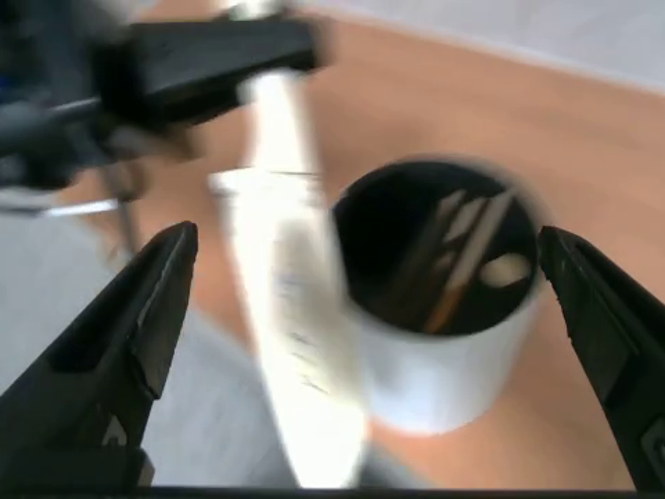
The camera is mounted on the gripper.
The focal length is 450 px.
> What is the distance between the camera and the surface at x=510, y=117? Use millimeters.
654 mm
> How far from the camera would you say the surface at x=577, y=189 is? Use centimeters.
55.2 cm
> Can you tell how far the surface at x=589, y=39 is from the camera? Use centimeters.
60.6 cm
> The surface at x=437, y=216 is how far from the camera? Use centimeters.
31.5 cm
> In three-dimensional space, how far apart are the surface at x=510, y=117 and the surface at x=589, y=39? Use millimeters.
138 mm
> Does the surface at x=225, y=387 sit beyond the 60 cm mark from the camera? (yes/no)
yes
